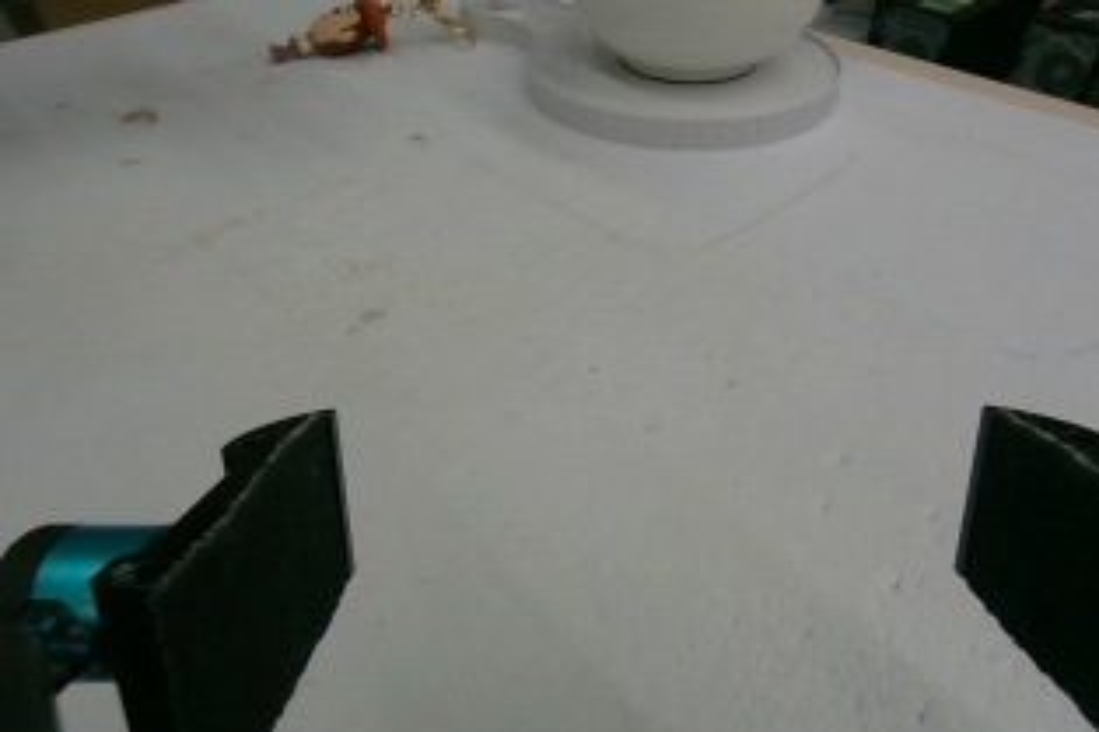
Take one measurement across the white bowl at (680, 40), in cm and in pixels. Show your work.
Actual size ≈ 9.2 cm
Opposite edges: (600, 40), (792, 40)
Size in pixels = 792 - 600 = 192 px
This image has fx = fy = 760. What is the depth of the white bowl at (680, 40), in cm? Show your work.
Depth = focal length · actual size / size in pixels = 760 · 9.2 / 192 = 36.4 cm
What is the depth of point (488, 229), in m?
0.309
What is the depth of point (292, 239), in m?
0.306
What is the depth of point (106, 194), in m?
0.338
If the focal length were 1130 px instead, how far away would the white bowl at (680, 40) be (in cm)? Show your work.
Depth = focal length · actual size / size in pixels = 1130 · 9.2 / 192 = 54.1 cm
